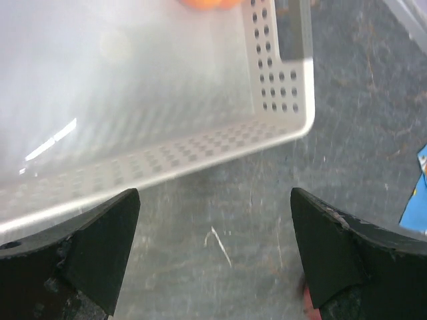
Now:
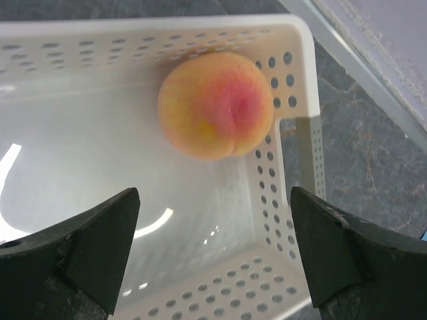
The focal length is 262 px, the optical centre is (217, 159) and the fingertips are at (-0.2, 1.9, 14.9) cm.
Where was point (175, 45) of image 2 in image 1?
out of view
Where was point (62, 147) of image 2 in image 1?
out of view
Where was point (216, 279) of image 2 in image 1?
[218, 131]
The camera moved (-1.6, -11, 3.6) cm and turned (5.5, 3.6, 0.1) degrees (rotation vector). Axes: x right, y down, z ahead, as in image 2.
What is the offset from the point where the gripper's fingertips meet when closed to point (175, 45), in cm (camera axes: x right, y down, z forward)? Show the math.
Same point in image 1: out of view, so can't triangulate
Estimated depth ≈ 15.6 cm
Right of the camera = (x − centre x) × depth / focal length = (175 − 217) × 15.6 / 262 = -2.5 cm
Down from the camera = (y − centre y) × depth / focal length = (45 − 159) × 15.6 / 262 = -6.8 cm
Offset = (right, down, depth) − fingertips = (-2.5, -6.8, 15.6) − (-0.2, 1.9, 14.9) = (-2.3, -8.7, 0.7) cm
Would the fingertips close on that exact spot? no
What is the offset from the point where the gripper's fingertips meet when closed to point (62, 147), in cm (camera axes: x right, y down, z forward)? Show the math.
Same point in image 1: out of view, so can't triangulate
Estimated depth ≈ 17.9 cm
Right of the camera ≈ -10.8 cm
Down from the camera ≈ -0.8 cm
Offset = (right, down, depth) − fingertips = (-10.8, -0.8, 17.9) − (-0.2, 1.9, 14.9) = (-10.6, -2.7, 3.0) cm
Would the fingertips close on that exact spot? no
